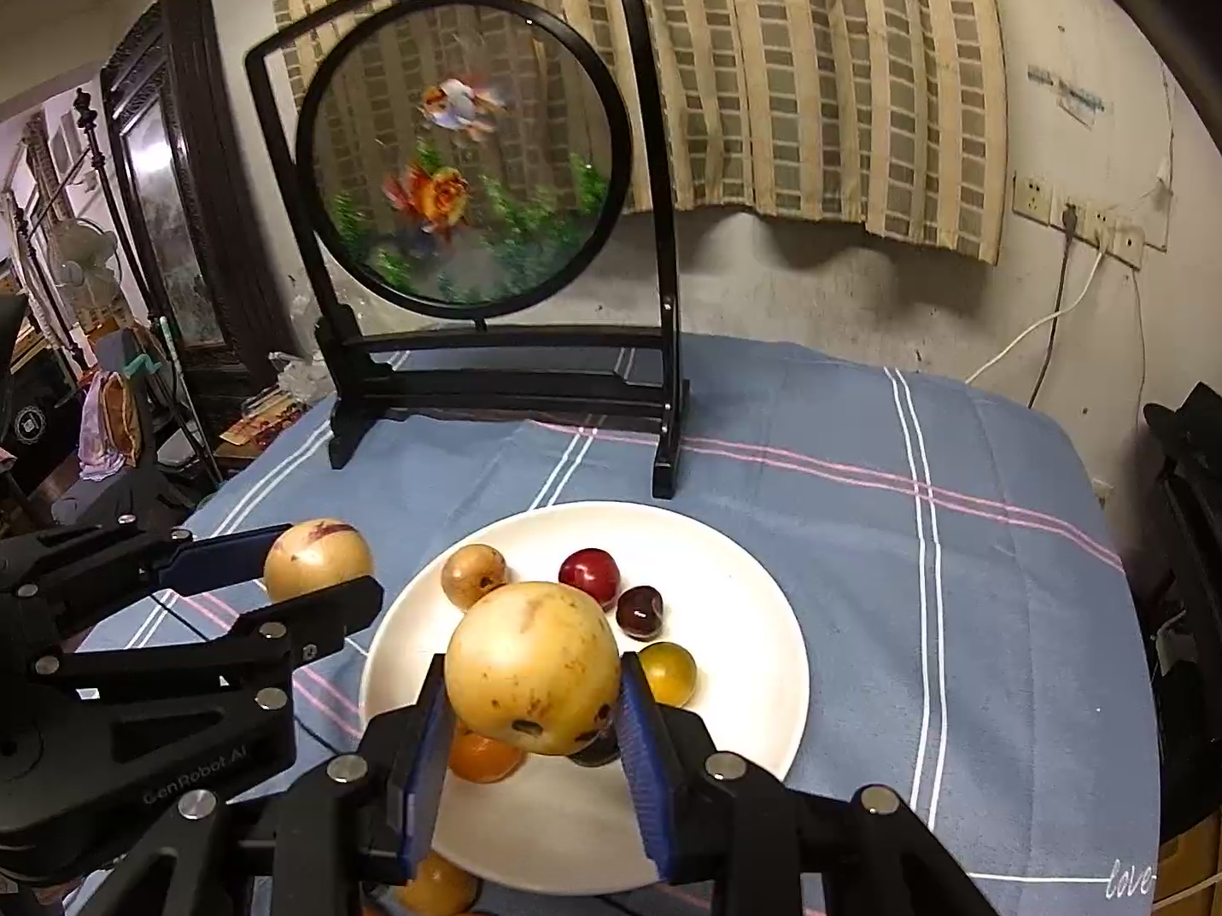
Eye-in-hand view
> I want to know how far the white plate is from the camera.
a. 245 millimeters
b. 134 millimeters
a
> Teleop here, how wide is the tan round fruit near (x=534, y=665) so I can set the jaws?
a. 36 millimeters
b. 21 millimeters
a
> Camera-to-tan round fruit near (x=534, y=665) range?
a. 47 millimeters
b. 99 millimeters
c. 206 millimeters
b
> Checking: how far is the yellow fruit near (x=443, y=889) from my camera right now?
a. 329 millimeters
b. 133 millimeters
c. 209 millimeters
c
